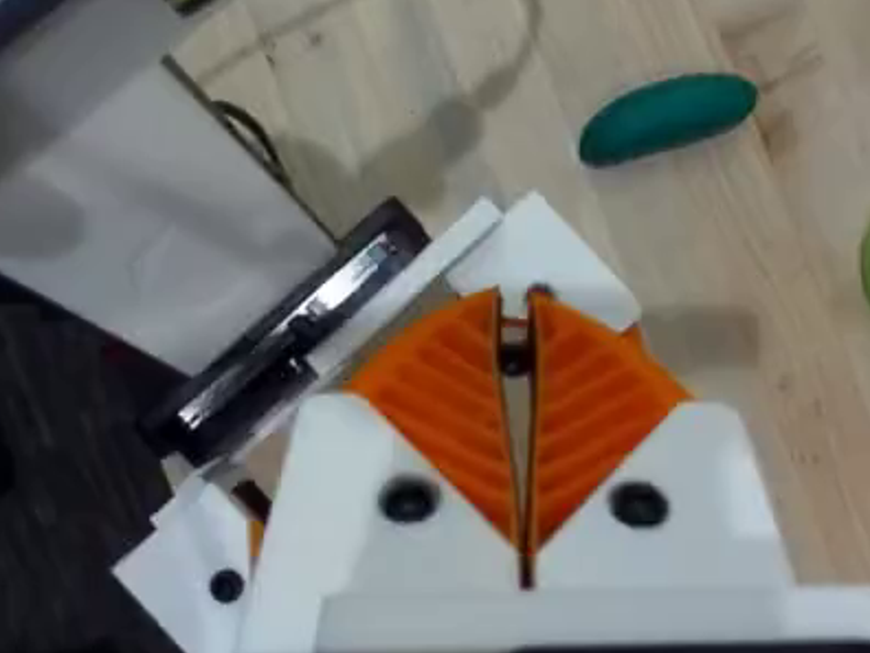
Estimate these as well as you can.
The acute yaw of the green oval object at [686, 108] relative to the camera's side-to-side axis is 15°.
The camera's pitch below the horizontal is 83°.
